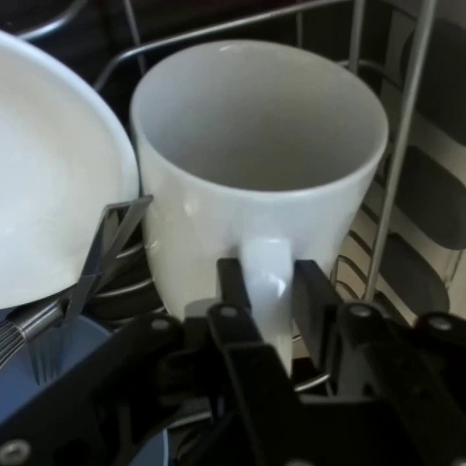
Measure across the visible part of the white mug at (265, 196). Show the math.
Physical span: about 8.5 cm
Edge pixels: (134, 139), (347, 232)
Span in the image = sqrt((347 - 134)^2 + (232 - 139)^2) = 232 px
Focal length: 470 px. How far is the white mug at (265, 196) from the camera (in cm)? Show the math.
Depth = focal length * physical span / span in the image = 470 * 8.5 / 232 = 17.2 cm
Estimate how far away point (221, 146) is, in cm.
21.9
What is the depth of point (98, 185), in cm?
18.2
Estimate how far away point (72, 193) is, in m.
0.192
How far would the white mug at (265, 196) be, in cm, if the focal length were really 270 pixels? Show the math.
Depth = focal length * physical span / span in the image = 270 * 8.5 / 232 = 9.9 cm
